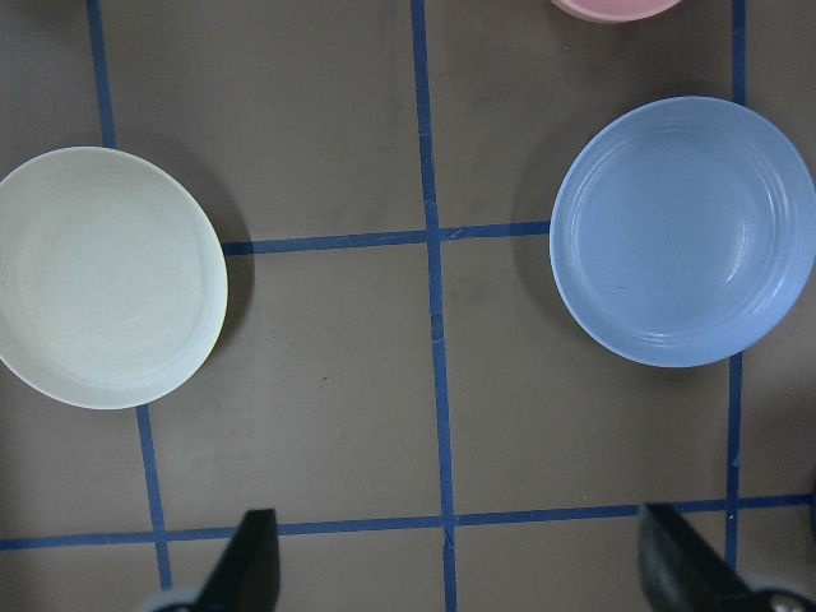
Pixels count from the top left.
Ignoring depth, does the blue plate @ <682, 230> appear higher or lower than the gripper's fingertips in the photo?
higher
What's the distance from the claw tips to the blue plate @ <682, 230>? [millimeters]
379
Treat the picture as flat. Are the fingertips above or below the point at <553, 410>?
below
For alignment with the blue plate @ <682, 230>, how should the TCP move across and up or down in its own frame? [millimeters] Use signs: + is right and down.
199, -89
